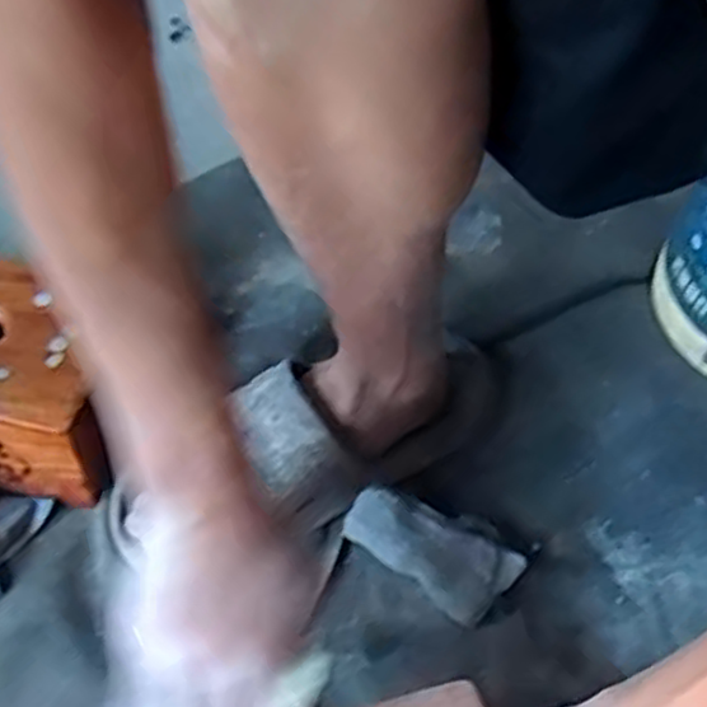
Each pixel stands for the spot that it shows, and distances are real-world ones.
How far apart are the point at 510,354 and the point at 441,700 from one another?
0.955 feet

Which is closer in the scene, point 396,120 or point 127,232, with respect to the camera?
point 396,120

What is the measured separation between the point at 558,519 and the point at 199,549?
0.940ft

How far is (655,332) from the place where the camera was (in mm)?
668

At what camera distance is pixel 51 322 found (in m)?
0.537

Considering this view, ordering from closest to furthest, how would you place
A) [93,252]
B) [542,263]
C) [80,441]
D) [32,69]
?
[32,69]
[93,252]
[80,441]
[542,263]

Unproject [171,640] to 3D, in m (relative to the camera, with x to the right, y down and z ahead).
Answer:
(-0.085, 0.133, 0.374)

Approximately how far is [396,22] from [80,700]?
1.317 ft

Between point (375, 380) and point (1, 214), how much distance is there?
404 mm

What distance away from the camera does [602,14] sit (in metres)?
0.308

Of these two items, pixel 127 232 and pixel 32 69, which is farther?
pixel 127 232

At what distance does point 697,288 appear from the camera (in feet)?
2.052

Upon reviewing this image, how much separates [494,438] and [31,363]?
31.3cm

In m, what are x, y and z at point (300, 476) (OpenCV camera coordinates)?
(-0.032, 0.075, 0.507)

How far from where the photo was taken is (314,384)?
20.85 inches

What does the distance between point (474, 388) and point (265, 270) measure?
7.13 inches

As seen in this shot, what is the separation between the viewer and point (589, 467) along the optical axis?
60.1cm

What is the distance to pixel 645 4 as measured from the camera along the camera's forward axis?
305 mm

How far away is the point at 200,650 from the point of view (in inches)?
14.58

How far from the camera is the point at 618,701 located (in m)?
0.336

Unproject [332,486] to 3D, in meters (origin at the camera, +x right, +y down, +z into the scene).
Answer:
(-0.014, 0.085, 0.535)

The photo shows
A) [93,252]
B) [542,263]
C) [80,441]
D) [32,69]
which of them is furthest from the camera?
[542,263]

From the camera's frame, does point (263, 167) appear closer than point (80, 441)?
Yes
